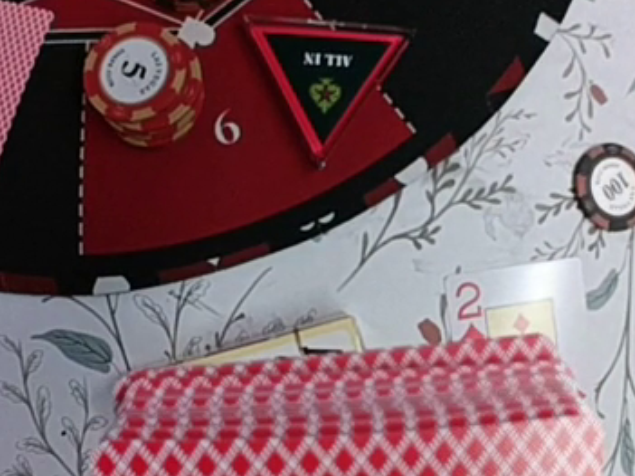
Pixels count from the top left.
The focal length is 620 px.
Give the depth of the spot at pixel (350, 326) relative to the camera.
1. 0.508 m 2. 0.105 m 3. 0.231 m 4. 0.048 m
3
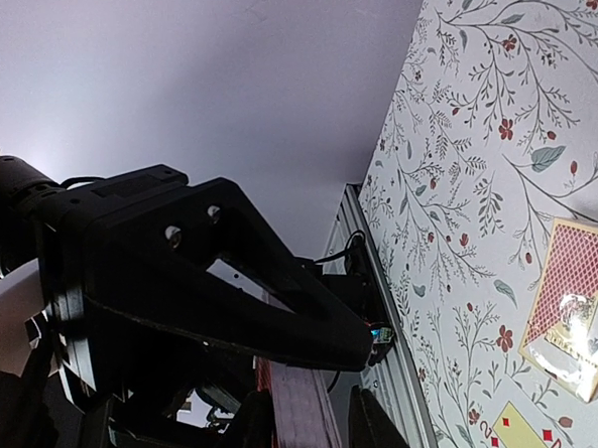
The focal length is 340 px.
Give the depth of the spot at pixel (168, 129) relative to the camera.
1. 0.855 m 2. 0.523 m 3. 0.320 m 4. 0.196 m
2
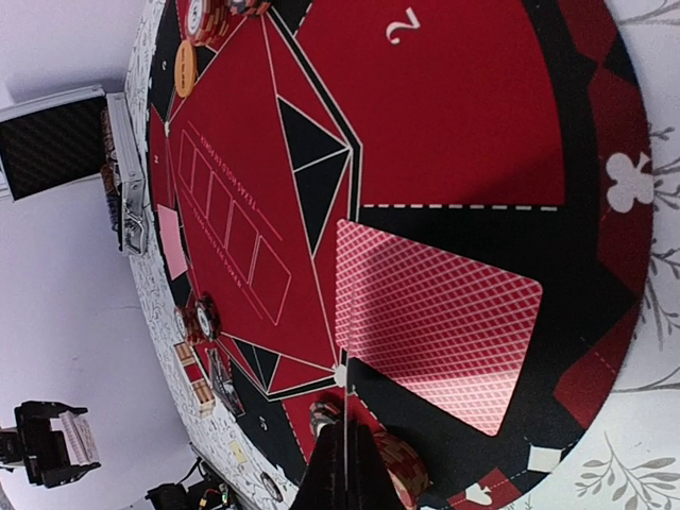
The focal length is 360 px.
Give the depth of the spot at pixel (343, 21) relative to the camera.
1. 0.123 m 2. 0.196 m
1
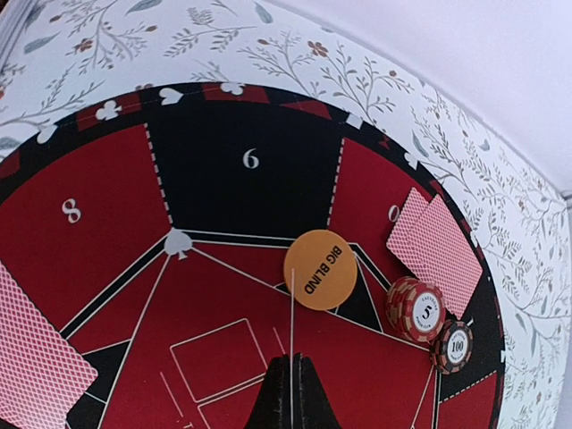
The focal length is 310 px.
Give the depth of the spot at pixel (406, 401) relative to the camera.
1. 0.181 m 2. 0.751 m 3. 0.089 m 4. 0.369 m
1
